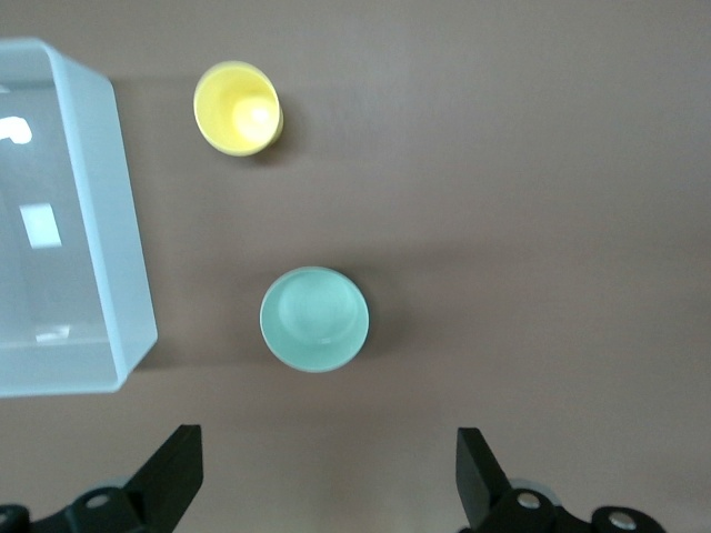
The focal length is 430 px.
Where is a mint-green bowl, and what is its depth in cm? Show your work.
Pixel: (314, 319)
Edge pixels: (260, 319), (368, 319)
Apparent span = 368 − 260 = 108 px
Real span ≈ 12.4 cm
Depth = focal length × real span / apparent span = 430 × 12.4 / 108 = 49.4 cm
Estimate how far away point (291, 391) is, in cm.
55.5
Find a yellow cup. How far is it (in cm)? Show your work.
Pixel: (236, 102)
Edge pixels: (198, 127), (273, 90)
Apparent span = √((273 − 198)² + (127 − 90)²) = 84 px
Real span ≈ 8.2 cm
Depth = focal length × real span / apparent span = 430 × 8.2 / 84 = 42.0 cm
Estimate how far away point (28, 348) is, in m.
0.523
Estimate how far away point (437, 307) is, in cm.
52.3
